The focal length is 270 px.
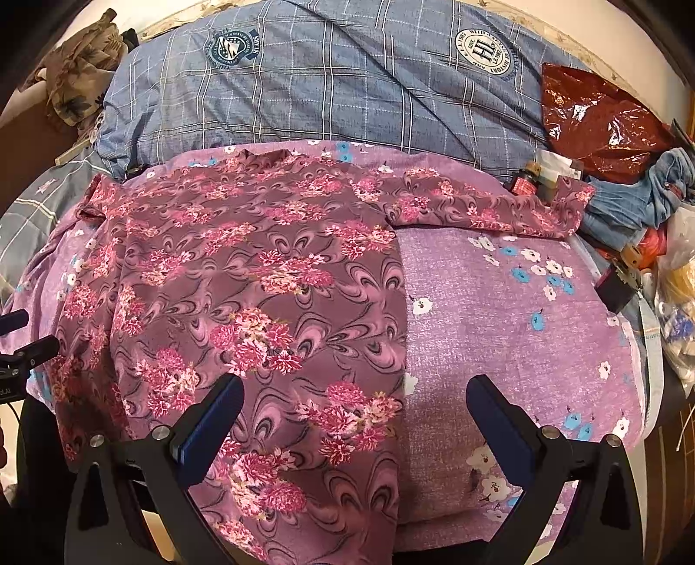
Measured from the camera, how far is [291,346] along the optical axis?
0.18 m

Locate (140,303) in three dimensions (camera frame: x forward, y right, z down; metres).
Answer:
(0.192, -0.194, 0.006)

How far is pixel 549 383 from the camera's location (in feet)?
0.56

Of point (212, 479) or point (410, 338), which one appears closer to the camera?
point (212, 479)

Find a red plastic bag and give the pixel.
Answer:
(599, 117)

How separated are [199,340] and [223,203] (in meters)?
0.21

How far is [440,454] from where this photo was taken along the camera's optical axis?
14.6 centimetres

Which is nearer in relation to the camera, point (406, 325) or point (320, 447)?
point (320, 447)

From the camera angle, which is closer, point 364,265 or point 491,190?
point 364,265

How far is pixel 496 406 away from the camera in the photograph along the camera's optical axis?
0.257 ft

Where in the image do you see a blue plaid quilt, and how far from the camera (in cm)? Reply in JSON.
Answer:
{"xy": [329, 87], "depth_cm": 39.6}

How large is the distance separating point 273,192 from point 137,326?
9.27 inches

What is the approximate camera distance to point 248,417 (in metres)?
0.15

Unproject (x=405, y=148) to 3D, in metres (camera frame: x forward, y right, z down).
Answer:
(0.444, 0.106, -0.281)

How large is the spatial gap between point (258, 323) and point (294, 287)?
42 millimetres

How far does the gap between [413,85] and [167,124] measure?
56.5 centimetres

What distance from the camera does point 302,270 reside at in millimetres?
226

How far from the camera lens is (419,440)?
152mm

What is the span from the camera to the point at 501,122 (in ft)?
1.25
